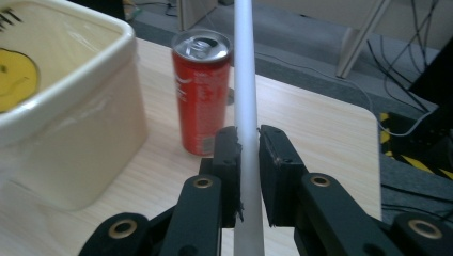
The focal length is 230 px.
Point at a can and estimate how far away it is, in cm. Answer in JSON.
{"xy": [202, 91], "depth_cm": 21.8}
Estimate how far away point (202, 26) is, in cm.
178.7
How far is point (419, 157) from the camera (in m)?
1.14
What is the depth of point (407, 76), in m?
1.59
